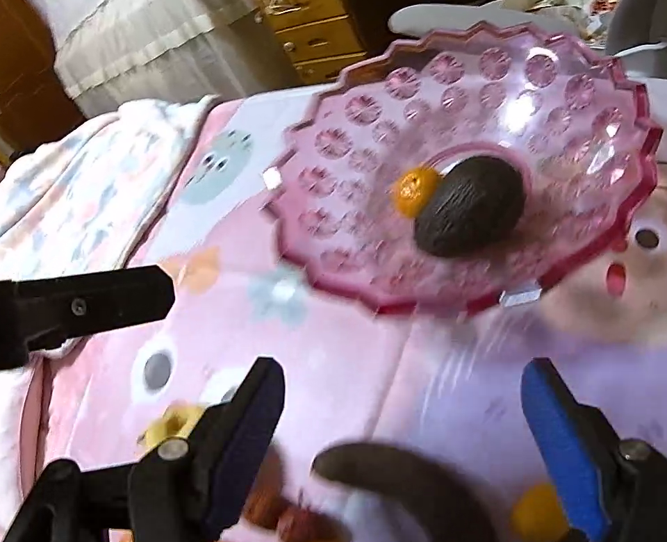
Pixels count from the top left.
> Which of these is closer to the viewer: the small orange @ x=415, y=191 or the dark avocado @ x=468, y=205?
dark avocado
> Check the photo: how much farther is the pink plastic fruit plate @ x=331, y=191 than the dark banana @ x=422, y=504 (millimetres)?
130
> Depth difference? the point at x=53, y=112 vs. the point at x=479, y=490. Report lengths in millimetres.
2035
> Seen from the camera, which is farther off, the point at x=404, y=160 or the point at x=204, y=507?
point at x=404, y=160
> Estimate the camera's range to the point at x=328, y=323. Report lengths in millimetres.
304
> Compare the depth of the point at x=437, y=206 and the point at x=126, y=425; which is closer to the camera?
point at x=437, y=206
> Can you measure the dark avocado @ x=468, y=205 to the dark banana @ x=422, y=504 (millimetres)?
170
